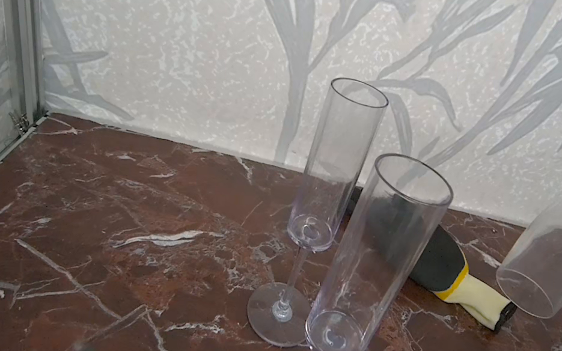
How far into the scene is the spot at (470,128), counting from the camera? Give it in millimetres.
Roughly 647 millimetres from the viewpoint.
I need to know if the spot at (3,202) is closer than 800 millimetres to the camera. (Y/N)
Y
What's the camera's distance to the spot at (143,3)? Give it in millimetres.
Approximately 555 millimetres.
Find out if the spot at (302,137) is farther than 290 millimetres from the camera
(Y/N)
Y
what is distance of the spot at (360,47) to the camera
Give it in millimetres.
That's 583 millimetres.
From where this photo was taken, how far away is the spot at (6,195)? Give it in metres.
0.464 metres, roughly.
